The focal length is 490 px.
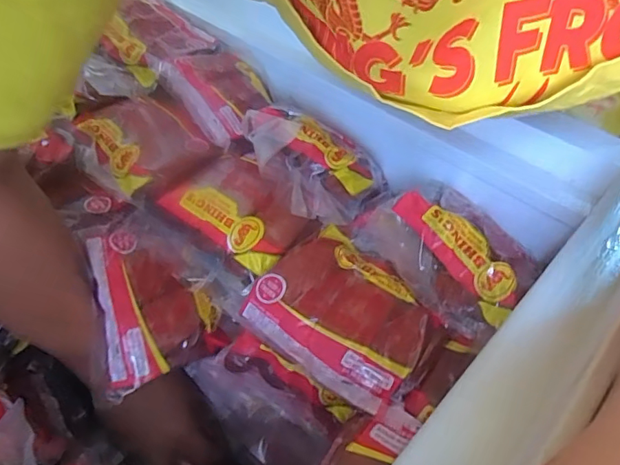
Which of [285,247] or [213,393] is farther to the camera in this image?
[213,393]

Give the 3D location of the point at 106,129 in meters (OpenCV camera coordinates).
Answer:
(-0.181, -0.091, 0.437)

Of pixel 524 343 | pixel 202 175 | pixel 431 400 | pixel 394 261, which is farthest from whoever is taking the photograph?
pixel 202 175

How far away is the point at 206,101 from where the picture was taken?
453 millimetres

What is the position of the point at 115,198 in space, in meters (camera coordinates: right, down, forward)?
(-0.169, -0.029, 0.425)

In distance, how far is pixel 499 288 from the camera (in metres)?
0.328

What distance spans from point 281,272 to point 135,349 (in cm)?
12.1

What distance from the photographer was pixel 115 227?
0.412m

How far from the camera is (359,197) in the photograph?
0.385 m

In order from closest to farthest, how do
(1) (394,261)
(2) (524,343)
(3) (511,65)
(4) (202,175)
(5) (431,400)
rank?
(3) (511,65) → (2) (524,343) → (5) (431,400) → (1) (394,261) → (4) (202,175)

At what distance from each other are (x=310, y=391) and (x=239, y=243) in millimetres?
120

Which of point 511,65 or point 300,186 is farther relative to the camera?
point 300,186

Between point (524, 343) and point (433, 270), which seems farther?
point (433, 270)

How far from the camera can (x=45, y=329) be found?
1.178ft

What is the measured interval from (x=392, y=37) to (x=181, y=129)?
282mm

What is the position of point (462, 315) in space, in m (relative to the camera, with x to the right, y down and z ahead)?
(0.099, 0.054, 0.317)

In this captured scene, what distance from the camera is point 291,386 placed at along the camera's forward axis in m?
0.345

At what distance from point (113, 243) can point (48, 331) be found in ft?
0.257

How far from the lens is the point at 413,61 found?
215 millimetres

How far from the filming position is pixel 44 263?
1.102 ft

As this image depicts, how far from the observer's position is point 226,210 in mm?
386

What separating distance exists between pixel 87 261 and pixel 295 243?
0.157 m

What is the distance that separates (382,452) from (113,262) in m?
0.238
